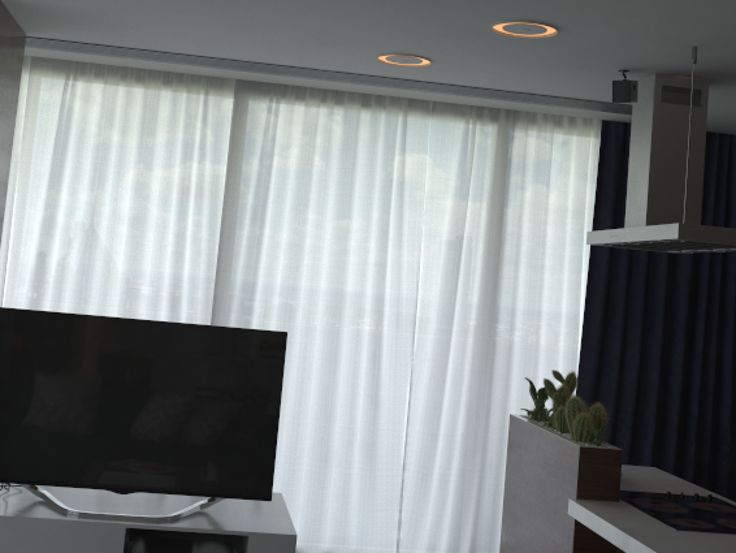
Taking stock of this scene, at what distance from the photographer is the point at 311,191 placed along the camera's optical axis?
6268 mm

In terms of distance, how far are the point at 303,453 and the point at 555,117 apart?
233cm

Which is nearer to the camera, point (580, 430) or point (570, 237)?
point (580, 430)

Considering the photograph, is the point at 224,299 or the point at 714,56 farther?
the point at 224,299

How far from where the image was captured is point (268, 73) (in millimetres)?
5808

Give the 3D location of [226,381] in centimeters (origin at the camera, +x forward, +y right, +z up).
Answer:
(487, -59, -44)

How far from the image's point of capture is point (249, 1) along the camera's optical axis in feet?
14.2

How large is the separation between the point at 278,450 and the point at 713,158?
292cm

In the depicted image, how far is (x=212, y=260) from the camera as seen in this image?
619 centimetres

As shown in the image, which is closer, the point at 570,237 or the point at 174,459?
the point at 174,459

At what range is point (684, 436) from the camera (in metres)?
6.54

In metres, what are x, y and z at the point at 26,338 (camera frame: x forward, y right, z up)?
(4.75, -1.41, -0.25)

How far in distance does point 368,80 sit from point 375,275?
44.3 inches

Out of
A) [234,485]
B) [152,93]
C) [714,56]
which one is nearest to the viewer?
[714,56]

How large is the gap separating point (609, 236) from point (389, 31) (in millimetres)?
1374

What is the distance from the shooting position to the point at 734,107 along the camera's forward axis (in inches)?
223

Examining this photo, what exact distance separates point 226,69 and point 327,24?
1.34m

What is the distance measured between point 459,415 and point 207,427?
76.4 inches

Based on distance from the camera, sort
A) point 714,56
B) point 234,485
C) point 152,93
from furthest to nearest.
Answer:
point 152,93
point 234,485
point 714,56

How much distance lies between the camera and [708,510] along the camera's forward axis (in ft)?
15.2

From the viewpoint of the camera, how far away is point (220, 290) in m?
6.17

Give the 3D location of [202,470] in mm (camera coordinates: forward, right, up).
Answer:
(4856, -689, -798)

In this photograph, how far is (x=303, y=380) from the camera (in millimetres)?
6232
